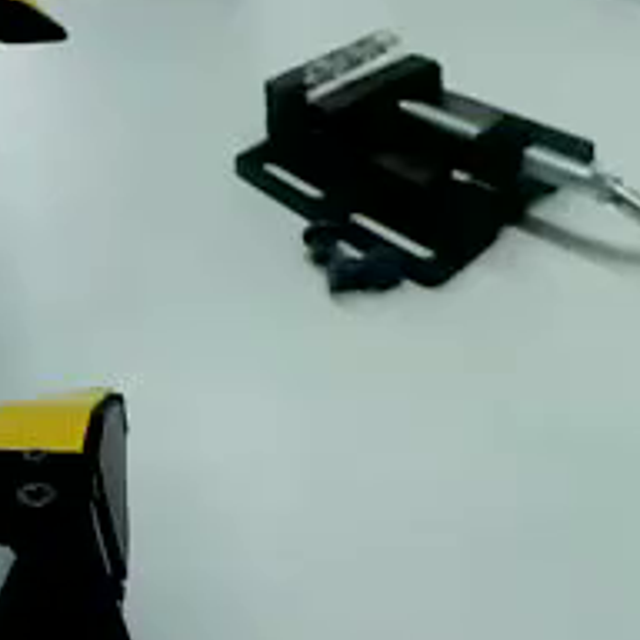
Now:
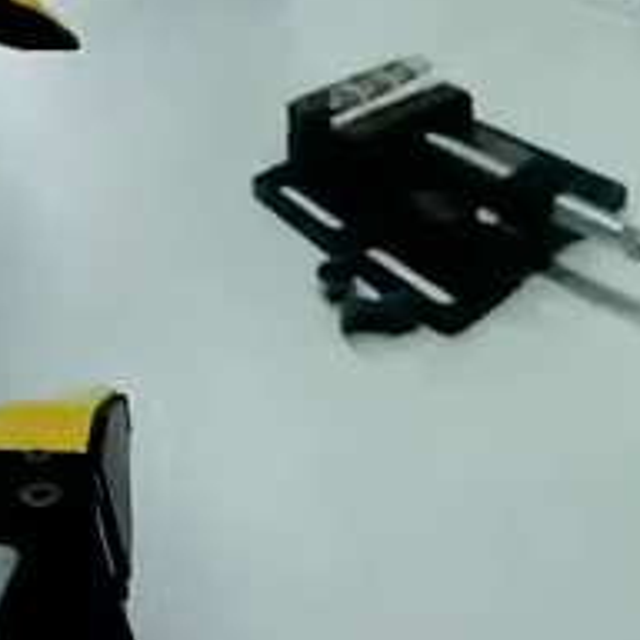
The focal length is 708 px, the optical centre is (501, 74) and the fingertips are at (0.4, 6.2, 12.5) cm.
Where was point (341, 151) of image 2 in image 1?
[318, 123]
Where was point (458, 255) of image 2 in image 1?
[435, 212]
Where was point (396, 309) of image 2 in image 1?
[379, 265]
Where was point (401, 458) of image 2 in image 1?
[391, 405]
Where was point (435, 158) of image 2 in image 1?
[408, 123]
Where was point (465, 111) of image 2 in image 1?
[434, 80]
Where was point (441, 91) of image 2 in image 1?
[411, 62]
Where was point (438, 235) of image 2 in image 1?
[415, 195]
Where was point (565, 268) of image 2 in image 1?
[538, 219]
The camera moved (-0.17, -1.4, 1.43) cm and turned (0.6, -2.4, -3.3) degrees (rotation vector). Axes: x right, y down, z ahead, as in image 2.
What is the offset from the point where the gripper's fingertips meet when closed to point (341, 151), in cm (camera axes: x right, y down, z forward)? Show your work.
In image 1: (318, 123)
Lens distortion: small
With the camera's turn undone = (318, 123) rotated by (-0.6, 2.4, 3.3) degrees = (346, 120)
Disparity in y = 120 − 151 = -31 px
Pixels from centre = 120 − 74 = 46 px
Depth = (focal length × move down − pixels from centre × move ahead) / disparity = (708 × (-1.4) − 46 × 1.43) / (-31) = (-991.2 − 65.78) / (-31) = -1056.98 / (-31) = 34.1 cm
Right of the camera ≈ -7.9 cm
Down from the camera ≈ 3.8 cm
From the fingertips = (right, down, depth) − fingertips = (-7.9, 3.8, 34.1) − (0.4, 6.2, 12.5) = (-8.3, -2.4, 21.6) cm
Between the fingers? no
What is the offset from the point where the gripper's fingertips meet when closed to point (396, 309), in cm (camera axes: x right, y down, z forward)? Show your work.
In image 1: (379, 265)
Lens distortion: small
With the camera's turn undone = (379, 265) rotated by (-0.6, 2.4, 3.3) degrees = (398, 265)
Disparity in y = 265 − 309 = -44 px
Pixels from centre = 265 − 74 = 191 px
Depth = (focal length × move down − pixels from centre × move ahead) / disparity = (708 × (-1.4) − 191 × 1.43) / (-44) = (-991.2 − 273.13) / (-44) = -1264.33 / (-44) = 28.7 cm
Right of the camera ≈ -4.4 cm
Down from the camera ≈ 10.0 cm
From the fingertips = (right, down, depth) − fingertips = (-4.4, 10.0, 28.7) − (0.4, 6.2, 12.5) = (-4.8, 3.8, 16.2) cm
Between the fingers? no
